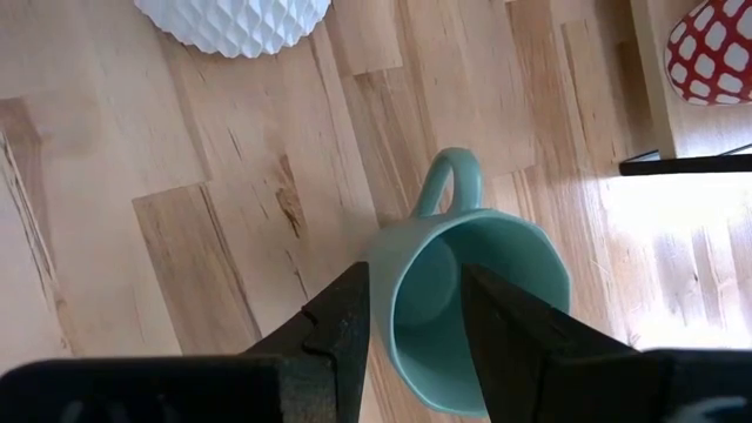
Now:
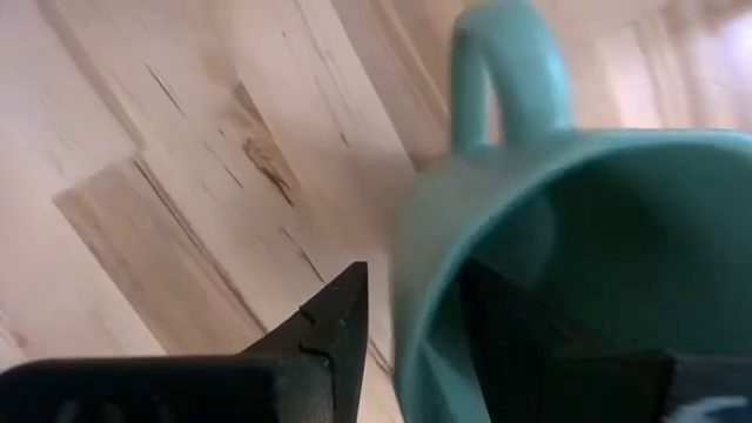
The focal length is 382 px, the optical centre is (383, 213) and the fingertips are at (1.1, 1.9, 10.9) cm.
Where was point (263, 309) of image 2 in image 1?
[259, 310]
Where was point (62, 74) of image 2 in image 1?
[171, 121]
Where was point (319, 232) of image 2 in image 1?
[311, 258]
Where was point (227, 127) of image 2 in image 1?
[269, 179]
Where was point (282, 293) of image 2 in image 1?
[276, 299]
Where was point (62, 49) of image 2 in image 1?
[177, 107]
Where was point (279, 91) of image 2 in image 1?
[308, 164]
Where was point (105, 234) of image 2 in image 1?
[160, 232]
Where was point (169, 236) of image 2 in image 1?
[207, 242]
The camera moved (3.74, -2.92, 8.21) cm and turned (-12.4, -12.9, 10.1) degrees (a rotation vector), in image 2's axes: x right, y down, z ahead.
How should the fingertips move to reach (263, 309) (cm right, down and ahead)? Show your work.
Match in image 1: (259, 310)
Lens distortion: small
With the camera's turn undone = (259, 310) rotated by (12.4, 12.9, -10.1) degrees = (362, 235)
Disparity in x = 362 - 263 = 99 px
Pixels from centre = 362 - 383 = -21 px
Depth = (focal length × move right - pixels from centre × move ahead) / disparity = (382 × 3.74 - (-21) × 8.21) / 99 = (1428.68 - (-172.41)) / 99 = 1601.09 / 99 = 16.2 cm
Right of the camera = (x - centre x) × depth / focal length = (263 - 383) × 16.2 / 382 = -5.1 cm
Down from the camera = (y - centre y) × depth / focal length = (309 - 213) × 16.2 / 382 = 4.1 cm
Offset = (right, down, depth) - fingertips = (-5.1, 4.1, 16.2) - (1.1, 1.9, 10.9) = (-6.2, 2.2, 5.3) cm
Would closing now pinch that exact spot? no
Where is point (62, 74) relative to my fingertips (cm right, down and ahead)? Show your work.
Match in image 1: (171, 121)
Lens distortion: small
With the camera's turn undone = (171, 121) rotated by (12.4, 12.9, -10.1) degrees = (244, 73)
Disparity in x = 244 - 62 = 182 px
Pixels from centre = 244 - 383 = -139 px
Depth = (focal length × move right - pixels from centre × move ahead) / disparity = (382 × 3.74 - (-139) × 8.21) / 182 = (1428.68 - (-1141.19)) / 182 = 2569.87 / 182 = 14.1 cm
Right of the camera ≈ -12.0 cm
Down from the camera ≈ -5.2 cm
Offset = (right, down, depth) - fingertips = (-12.0, -5.2, 14.1) - (1.1, 1.9, 10.9) = (-13.1, -7.1, 3.2) cm
Would closing now pinch that exact spot? no
